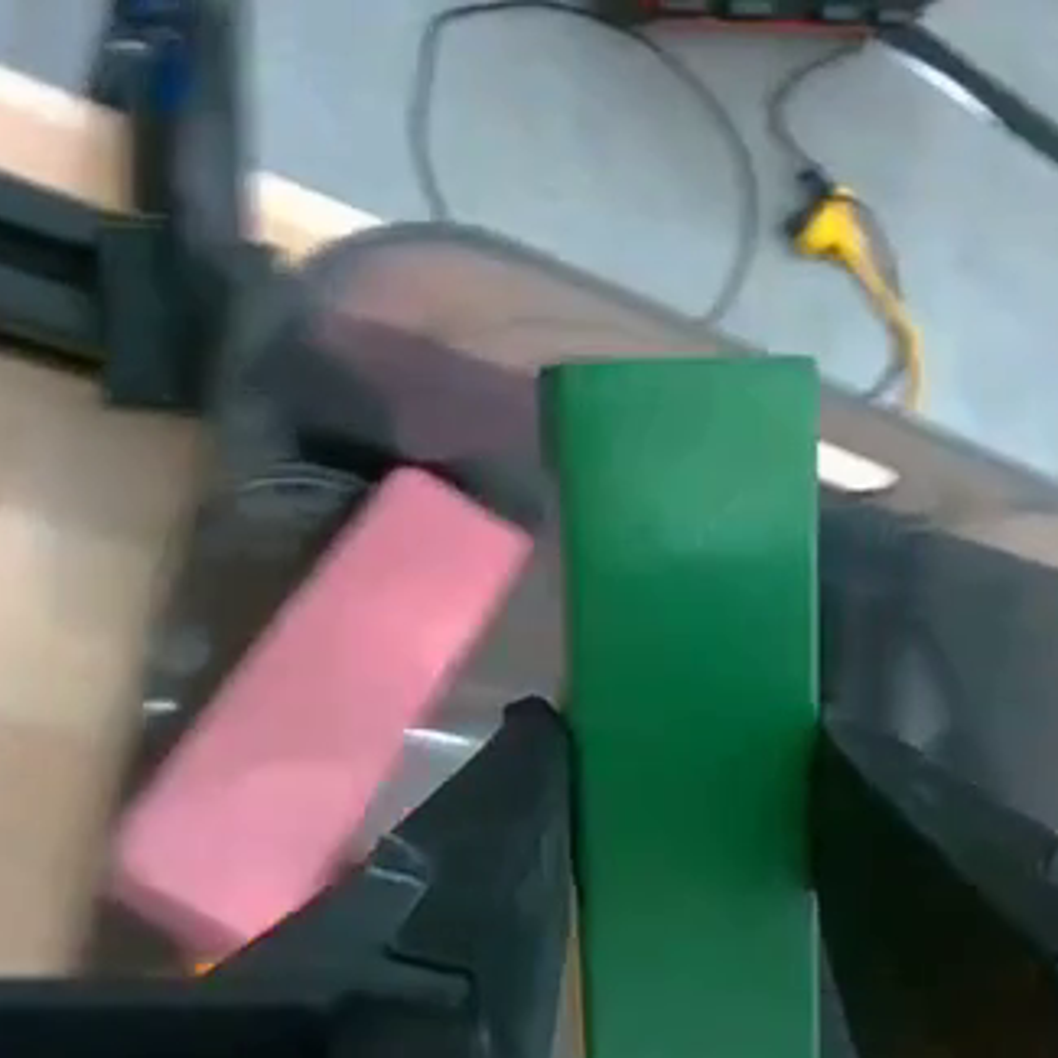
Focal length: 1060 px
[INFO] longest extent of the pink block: 0.07 m
